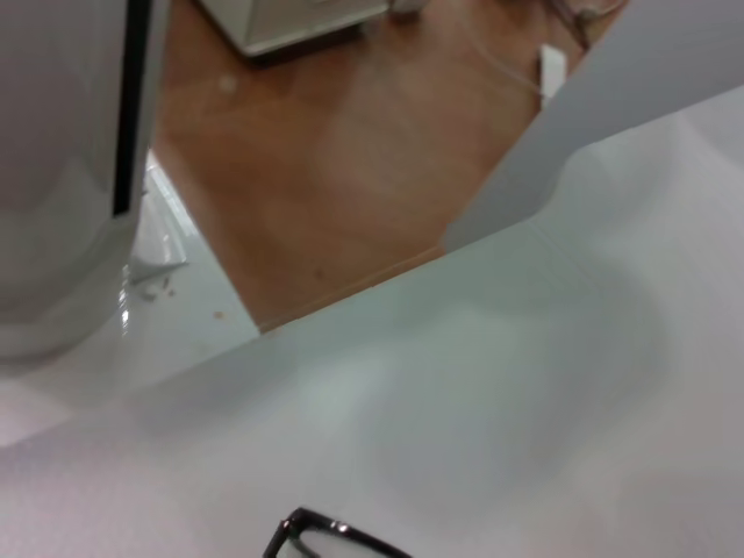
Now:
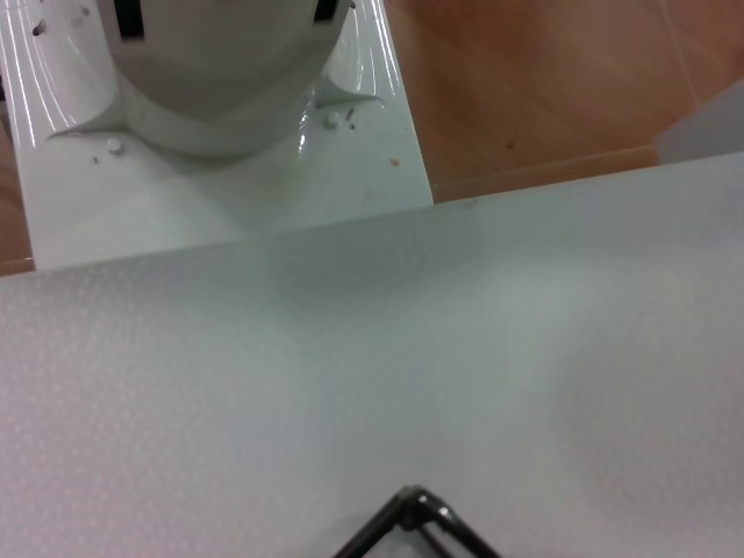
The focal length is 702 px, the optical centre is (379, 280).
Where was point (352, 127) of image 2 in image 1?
[171, 293]
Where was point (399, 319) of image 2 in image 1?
[234, 418]
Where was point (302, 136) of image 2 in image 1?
[125, 313]
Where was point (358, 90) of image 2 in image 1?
[168, 260]
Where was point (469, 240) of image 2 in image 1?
[271, 348]
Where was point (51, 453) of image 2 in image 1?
out of view
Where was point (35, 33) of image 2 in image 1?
out of view
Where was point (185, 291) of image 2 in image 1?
[64, 441]
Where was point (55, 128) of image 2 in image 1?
out of view
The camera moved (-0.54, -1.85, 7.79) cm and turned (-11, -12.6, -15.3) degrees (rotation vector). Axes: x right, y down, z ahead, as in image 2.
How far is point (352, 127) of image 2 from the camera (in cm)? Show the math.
Same point in image 1: (171, 293)
Lens distortion: small
Without the rotation = (171, 293) rotated by (11, 12.6, 15.3) degrees = (349, 126)
Shift in x = 349 - 352 = -3 px, too small to triangulate
Depth by eye ~ 66.9 cm
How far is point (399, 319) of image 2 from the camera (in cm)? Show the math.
Same point in image 1: (234, 418)
Lens distortion: small
Without the rotation = (234, 418) rotated by (11, 12.6, 15.3) degrees = (378, 260)
Shift in y = 260 - 319 = -59 px
Pixels from centre = 260 - 280 = -20 px
Depth = (focal length * move down - pixels from centre * move ahead) / shift = (702 * (-1.85) - (-20) * 7.79) / (-59) = (-1298.7 - (-155.8)) / (-59) = -1142.9 / (-59) = 19.4 cm
